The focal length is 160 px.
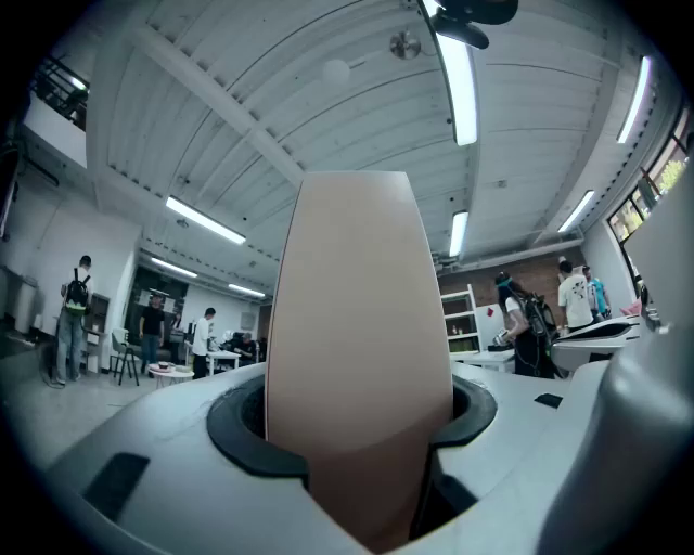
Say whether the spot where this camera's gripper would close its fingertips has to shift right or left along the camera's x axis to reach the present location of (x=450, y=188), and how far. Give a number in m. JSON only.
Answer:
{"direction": "right", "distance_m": 1.373}

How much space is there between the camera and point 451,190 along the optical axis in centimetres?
195.1

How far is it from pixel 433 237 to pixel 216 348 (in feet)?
16.51

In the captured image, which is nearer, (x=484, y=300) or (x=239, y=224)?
(x=239, y=224)

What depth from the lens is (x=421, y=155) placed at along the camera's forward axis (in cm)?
153.3

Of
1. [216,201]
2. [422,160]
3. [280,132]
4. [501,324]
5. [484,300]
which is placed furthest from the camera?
[484,300]

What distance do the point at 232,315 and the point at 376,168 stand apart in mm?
6129

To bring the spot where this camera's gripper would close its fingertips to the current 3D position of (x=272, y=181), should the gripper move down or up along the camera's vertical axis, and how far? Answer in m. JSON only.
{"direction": "up", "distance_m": 1.262}

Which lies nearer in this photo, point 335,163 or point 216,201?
point 335,163

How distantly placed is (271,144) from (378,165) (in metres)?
1.19

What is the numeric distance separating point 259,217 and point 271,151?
1.29 metres

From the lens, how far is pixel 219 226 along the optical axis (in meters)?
1.84

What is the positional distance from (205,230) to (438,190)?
12.988 feet

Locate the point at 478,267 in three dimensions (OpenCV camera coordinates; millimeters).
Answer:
(2988, -217, 3283)

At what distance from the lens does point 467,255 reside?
3343mm

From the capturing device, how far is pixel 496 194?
1.88m

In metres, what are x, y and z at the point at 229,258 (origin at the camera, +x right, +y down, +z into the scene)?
(-2.932, -0.432, 3.414)

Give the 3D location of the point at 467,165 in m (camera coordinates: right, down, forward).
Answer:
(1.452, -1.387, 1.553)

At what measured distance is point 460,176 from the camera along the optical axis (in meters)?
1.71

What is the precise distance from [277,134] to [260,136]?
18.2 centimetres

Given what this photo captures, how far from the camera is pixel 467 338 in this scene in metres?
2.79

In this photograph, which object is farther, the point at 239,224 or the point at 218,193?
the point at 239,224

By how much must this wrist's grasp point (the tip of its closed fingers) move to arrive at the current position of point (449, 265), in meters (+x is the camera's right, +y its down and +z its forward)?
(2.226, -0.313, 3.299)

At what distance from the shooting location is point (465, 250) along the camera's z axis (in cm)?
318.2

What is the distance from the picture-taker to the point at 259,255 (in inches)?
134.00

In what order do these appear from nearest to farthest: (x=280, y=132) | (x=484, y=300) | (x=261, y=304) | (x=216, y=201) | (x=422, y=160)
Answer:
(x=280, y=132)
(x=422, y=160)
(x=216, y=201)
(x=484, y=300)
(x=261, y=304)

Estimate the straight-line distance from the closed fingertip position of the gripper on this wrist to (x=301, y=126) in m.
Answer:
1.95
